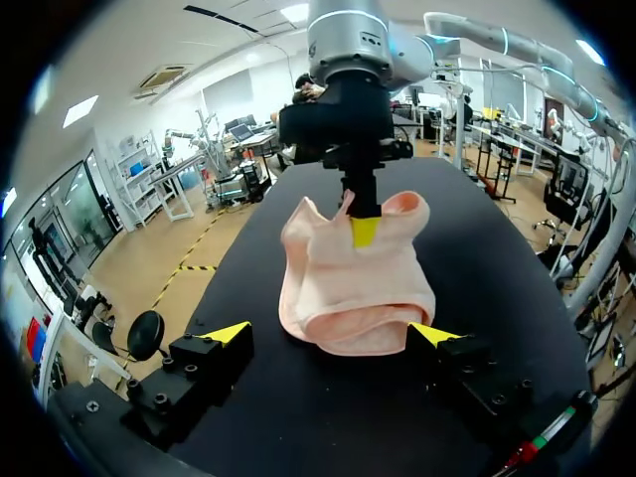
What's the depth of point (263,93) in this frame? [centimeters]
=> 336.4
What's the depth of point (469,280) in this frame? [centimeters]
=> 28.6
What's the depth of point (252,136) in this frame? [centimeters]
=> 212.6
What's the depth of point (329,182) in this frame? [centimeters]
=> 64.6
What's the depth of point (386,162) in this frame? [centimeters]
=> 73.2
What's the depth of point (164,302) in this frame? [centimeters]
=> 132.3
